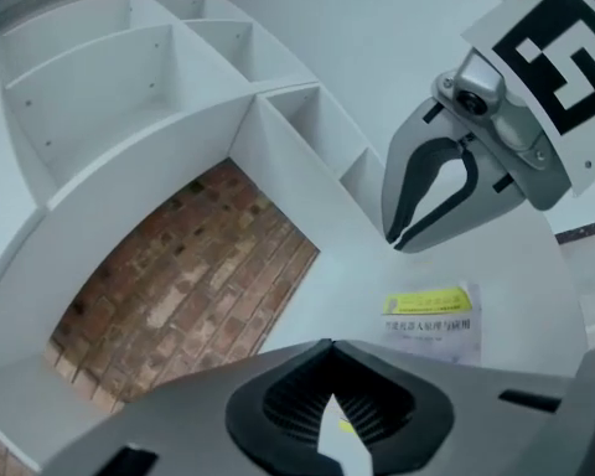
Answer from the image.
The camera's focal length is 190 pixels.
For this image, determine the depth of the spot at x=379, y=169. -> 569 mm
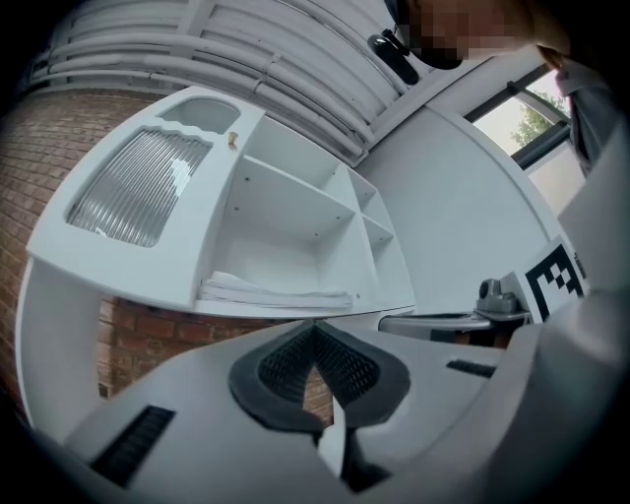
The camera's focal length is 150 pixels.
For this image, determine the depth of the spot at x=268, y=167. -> 317 mm
